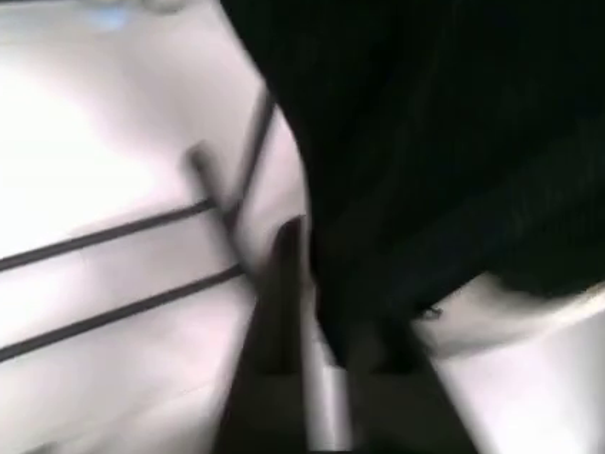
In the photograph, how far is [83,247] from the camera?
756 millimetres

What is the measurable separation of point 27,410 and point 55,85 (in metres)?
0.617

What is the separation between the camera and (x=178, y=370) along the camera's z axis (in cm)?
70.7

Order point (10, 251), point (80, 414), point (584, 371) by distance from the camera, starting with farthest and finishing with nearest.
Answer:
point (584, 371) > point (10, 251) > point (80, 414)

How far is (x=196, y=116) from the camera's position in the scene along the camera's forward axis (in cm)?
96.3

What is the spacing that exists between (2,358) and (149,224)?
308 mm

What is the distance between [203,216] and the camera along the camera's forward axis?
85.1 centimetres

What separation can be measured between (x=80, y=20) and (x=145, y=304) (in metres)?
0.676

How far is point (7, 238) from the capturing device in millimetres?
728

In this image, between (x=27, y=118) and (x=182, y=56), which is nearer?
(x=27, y=118)

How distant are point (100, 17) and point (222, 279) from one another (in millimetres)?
678

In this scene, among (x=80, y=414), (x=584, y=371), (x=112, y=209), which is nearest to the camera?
(x=80, y=414)

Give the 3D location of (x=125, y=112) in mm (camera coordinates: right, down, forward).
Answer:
(-356, -229, 916)

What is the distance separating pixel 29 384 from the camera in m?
0.637

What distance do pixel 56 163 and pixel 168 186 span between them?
20.2 cm

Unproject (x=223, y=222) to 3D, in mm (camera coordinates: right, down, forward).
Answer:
(-142, -7, 828)

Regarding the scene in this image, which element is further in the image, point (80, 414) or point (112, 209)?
point (112, 209)

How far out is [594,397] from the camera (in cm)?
91.6

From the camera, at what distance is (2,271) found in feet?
2.294

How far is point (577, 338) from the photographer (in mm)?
971

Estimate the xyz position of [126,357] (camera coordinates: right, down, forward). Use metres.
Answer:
(-0.271, 0.201, 0.694)

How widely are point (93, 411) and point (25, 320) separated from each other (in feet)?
0.584

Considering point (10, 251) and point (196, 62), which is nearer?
point (10, 251)
